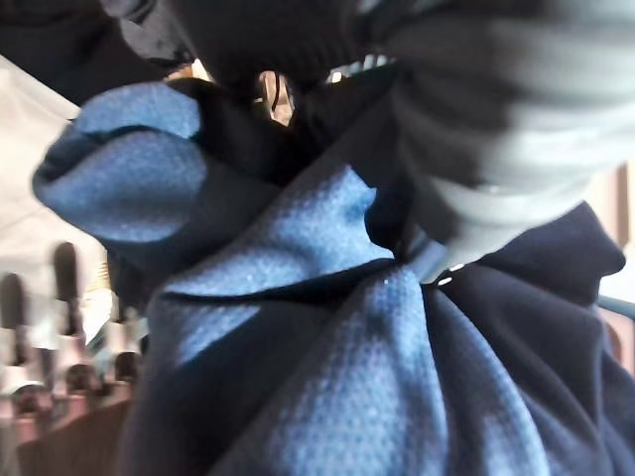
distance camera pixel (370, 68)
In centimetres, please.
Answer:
7.3
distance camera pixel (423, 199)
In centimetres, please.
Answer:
6.6
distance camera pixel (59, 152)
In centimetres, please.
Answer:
6.2
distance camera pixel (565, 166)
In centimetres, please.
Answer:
5.3
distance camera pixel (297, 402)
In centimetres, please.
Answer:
5.3
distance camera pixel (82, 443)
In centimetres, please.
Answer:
14.2
